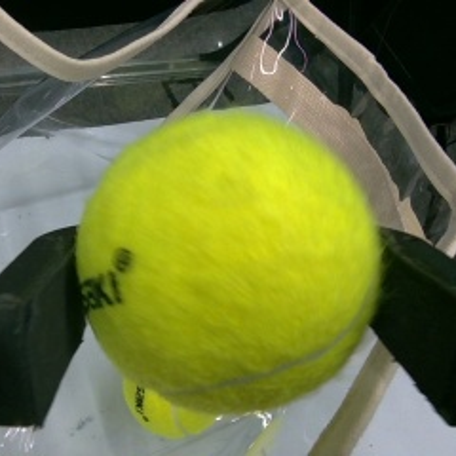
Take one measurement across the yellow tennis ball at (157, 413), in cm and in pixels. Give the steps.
Real size ≈ 4.6 cm
Endpoints: (125, 400), (199, 430)
Size in pixels = sqrt((199 - 125)^2 + (430 - 400)^2) = 80 px
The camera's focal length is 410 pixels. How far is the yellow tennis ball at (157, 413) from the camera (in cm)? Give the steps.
Distance from the camera = focal length * real size / size in pixels = 410 * 4.6 / 80 = 23.6 cm
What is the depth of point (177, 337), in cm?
7.0
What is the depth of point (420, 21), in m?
1.239
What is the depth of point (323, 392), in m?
0.309
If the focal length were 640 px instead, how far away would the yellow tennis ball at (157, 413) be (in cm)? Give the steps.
Distance from the camera = focal length * real size / size in pixels = 640 * 4.6 / 80 = 36.8 cm
